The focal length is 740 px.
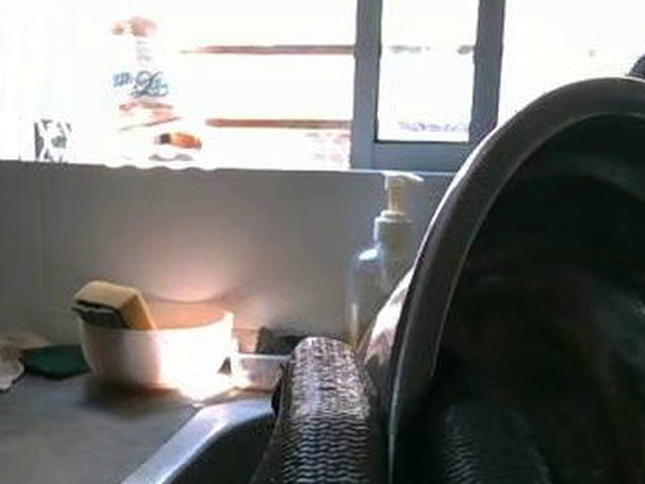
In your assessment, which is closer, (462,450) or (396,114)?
(462,450)

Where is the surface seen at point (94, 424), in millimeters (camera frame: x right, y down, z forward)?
(-169, 135, 537)

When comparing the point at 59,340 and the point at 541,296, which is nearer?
the point at 541,296

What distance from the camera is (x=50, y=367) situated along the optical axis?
2.175ft

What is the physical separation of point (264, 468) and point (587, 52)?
2.394 ft

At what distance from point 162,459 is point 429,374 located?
41.9 cm

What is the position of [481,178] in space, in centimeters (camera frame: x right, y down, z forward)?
(2.2, -0.8, 10.2)

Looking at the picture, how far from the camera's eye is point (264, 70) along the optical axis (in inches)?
31.79

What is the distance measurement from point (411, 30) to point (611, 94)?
659mm

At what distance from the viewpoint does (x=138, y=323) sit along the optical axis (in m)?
0.604

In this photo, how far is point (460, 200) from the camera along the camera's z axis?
9.9cm

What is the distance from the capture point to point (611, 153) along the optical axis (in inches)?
5.94

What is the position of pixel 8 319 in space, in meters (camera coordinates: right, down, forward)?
(-0.336, 0.084, 0.782)

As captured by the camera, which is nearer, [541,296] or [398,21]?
[541,296]

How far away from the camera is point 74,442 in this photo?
497 millimetres

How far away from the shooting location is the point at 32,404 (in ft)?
1.884

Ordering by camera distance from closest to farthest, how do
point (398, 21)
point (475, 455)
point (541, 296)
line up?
point (475, 455) < point (541, 296) < point (398, 21)

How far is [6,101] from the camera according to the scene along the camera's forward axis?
2.815ft

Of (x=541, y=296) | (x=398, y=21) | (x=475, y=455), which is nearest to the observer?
(x=475, y=455)

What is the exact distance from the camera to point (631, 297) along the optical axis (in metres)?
0.180

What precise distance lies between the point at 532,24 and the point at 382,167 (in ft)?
0.639
